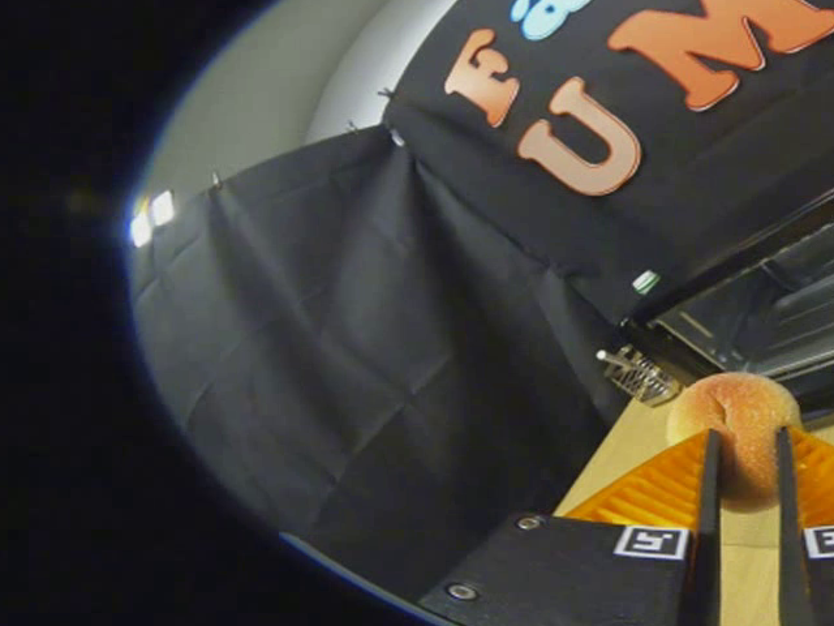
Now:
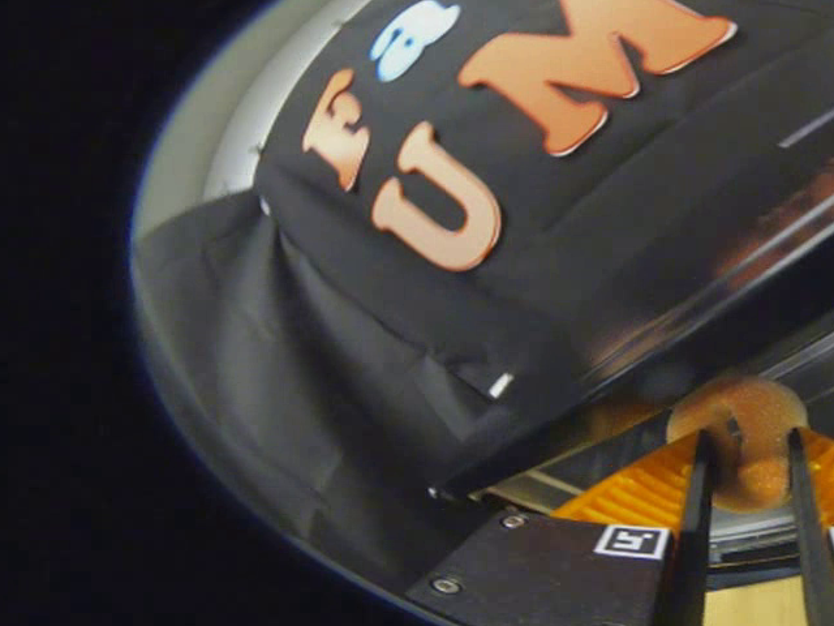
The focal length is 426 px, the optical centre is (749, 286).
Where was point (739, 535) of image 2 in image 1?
[810, 358]
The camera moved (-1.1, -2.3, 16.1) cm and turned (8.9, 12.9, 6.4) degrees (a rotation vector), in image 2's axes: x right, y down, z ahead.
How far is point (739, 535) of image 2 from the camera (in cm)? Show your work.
In image 1: (810, 358)
Lens distortion: too large to triangulate
Estimated depth ≈ 18.2 cm
